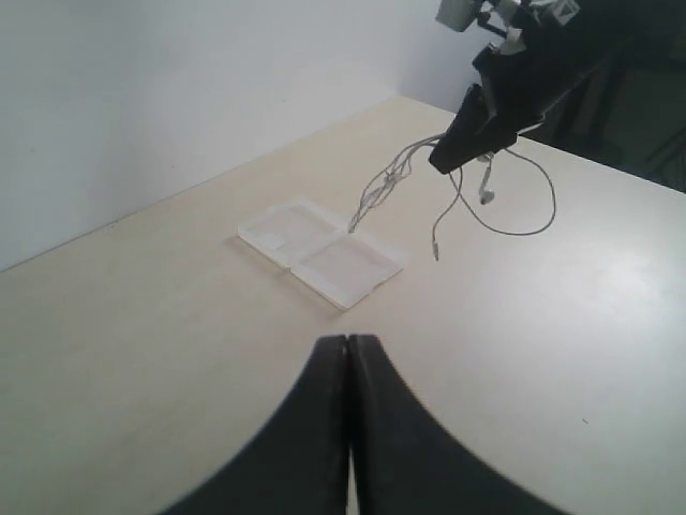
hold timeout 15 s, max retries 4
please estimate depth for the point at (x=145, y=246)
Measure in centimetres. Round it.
approximately 64 cm

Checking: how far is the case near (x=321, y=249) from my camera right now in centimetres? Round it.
approximately 64 cm

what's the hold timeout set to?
15 s

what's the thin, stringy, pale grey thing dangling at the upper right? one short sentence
It's a thin cable, partly bunched up with loose ends hanging down.

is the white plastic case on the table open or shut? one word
Open

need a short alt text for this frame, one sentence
A black robot gripper holds a thin cable above a table with an open white plastic case on it.

